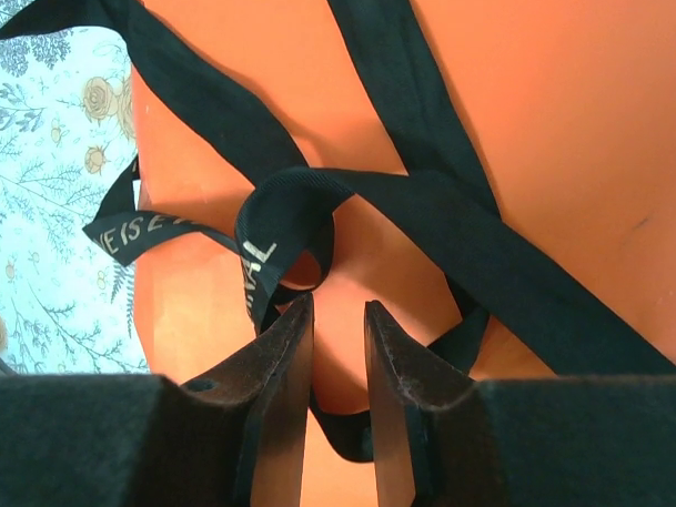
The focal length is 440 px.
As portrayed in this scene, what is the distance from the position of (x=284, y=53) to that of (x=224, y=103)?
30 millimetres

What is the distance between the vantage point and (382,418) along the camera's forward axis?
92 millimetres

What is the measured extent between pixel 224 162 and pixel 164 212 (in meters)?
0.04

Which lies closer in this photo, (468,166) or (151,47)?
(468,166)

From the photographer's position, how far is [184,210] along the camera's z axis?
18.0 cm

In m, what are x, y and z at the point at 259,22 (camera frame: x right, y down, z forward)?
(-0.028, -0.083, 0.155)

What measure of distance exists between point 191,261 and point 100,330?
17.2 centimetres

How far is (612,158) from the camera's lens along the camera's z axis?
11.7 cm

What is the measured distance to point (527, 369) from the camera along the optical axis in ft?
0.46

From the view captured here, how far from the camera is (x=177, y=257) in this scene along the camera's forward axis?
190 millimetres

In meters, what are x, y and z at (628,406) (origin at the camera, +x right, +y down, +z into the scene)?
(0.022, 0.012, 0.033)

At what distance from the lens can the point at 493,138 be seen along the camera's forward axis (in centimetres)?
12.9

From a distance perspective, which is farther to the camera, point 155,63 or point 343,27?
point 155,63

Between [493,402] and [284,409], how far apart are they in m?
0.06

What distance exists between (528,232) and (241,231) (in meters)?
0.09

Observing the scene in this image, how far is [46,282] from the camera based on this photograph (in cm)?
33.7

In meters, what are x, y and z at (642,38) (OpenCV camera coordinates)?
(0.076, -0.054, 0.108)

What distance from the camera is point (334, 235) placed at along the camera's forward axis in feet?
0.53

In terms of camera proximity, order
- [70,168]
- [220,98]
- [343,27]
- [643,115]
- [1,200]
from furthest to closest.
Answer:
1. [1,200]
2. [70,168]
3. [220,98]
4. [343,27]
5. [643,115]

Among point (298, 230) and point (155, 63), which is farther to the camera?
point (155, 63)

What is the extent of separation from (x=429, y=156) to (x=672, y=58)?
65 mm

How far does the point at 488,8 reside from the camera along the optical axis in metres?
0.12

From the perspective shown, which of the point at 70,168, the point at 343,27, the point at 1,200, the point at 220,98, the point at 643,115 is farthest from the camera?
the point at 1,200
